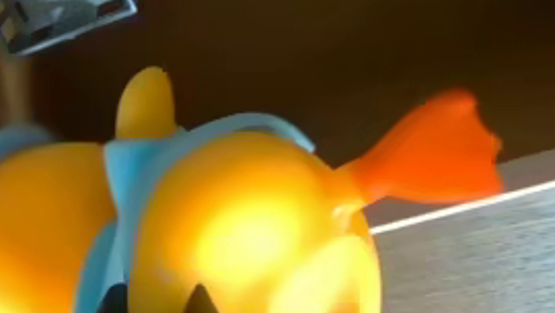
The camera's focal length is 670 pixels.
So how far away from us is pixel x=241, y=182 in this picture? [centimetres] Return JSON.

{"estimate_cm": 9.7}

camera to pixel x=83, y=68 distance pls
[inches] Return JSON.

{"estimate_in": 9.8}

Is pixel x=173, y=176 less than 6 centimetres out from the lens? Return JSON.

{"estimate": false}

